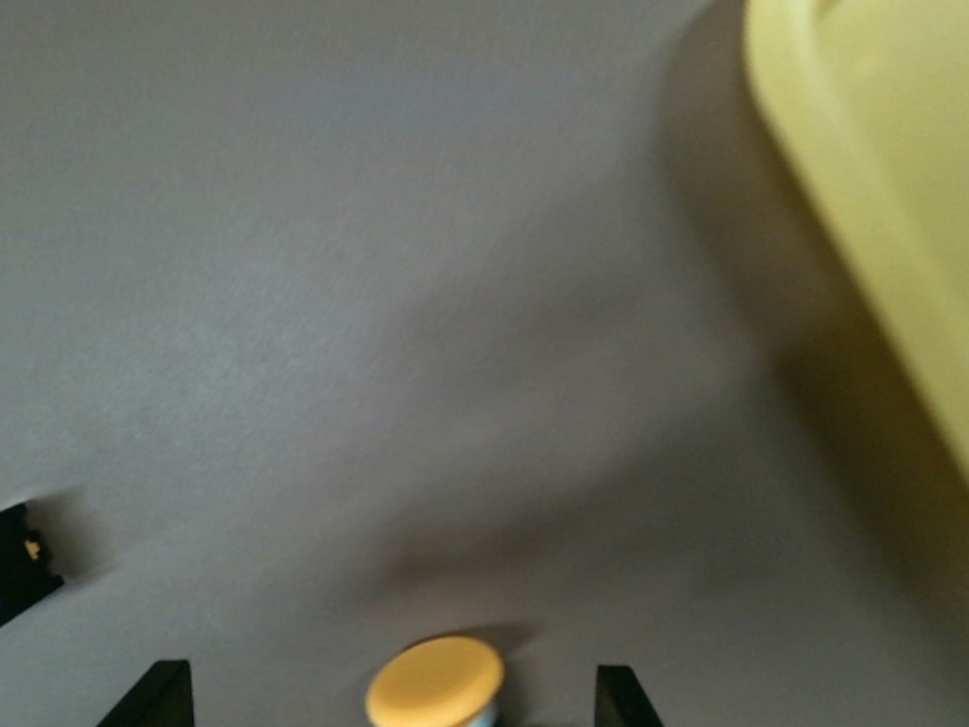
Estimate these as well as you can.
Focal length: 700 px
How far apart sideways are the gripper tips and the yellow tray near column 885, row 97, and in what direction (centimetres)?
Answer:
Estimate: 12.2 centimetres right.
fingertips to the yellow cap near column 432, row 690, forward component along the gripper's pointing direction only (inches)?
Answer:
1.0 inches in the pointing direction.
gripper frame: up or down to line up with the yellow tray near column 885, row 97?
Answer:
You'd move up.
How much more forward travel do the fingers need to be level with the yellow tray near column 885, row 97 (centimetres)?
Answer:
I'd say 2.5 centimetres.
